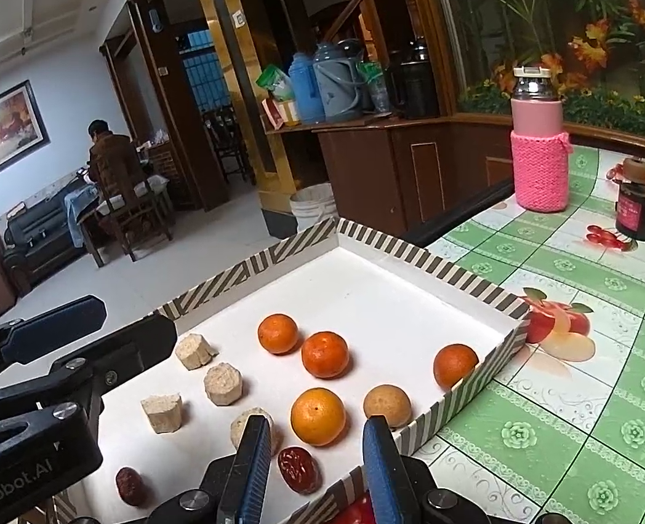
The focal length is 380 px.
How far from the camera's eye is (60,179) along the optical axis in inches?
157.31

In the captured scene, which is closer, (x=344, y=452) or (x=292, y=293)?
(x=344, y=452)

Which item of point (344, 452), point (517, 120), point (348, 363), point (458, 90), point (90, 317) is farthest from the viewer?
point (458, 90)

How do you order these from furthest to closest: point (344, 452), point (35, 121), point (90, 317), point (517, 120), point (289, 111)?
point (35, 121) → point (289, 111) → point (517, 120) → point (344, 452) → point (90, 317)

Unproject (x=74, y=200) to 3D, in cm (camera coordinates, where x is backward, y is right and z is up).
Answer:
(-302.3, -231.7, 69.4)

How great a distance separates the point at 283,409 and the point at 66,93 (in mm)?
5396

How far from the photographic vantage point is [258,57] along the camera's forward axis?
1.854m

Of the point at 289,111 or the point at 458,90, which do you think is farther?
the point at 289,111

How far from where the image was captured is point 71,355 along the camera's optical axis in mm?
103

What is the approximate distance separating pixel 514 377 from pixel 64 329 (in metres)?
0.274

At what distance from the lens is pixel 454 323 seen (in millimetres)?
281

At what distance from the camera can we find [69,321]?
0.506 feet

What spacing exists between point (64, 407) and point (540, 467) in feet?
0.738

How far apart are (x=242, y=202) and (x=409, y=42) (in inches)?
99.36

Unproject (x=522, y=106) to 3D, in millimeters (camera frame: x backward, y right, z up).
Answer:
(-396, 242, 202)

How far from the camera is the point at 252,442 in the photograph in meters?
0.096

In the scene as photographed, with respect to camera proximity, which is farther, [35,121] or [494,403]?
[35,121]

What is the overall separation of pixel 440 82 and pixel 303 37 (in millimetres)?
1053

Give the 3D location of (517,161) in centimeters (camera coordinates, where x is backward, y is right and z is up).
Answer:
(-43.7, 25.0, 14.0)

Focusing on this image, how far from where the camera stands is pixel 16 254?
11.070 feet

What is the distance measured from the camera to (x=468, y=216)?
456mm

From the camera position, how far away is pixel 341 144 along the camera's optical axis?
63.95 inches

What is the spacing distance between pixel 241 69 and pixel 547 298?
2177 mm
